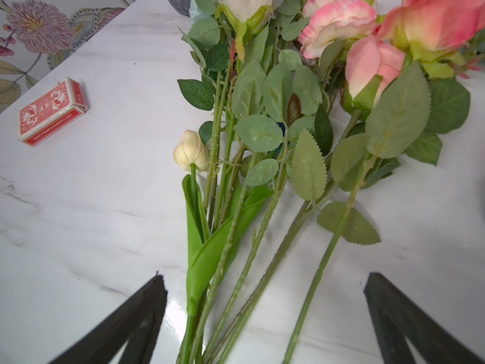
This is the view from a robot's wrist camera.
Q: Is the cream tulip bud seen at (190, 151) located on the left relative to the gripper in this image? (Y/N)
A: Y.
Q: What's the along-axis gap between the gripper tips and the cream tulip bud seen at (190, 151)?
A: 13.1 cm.
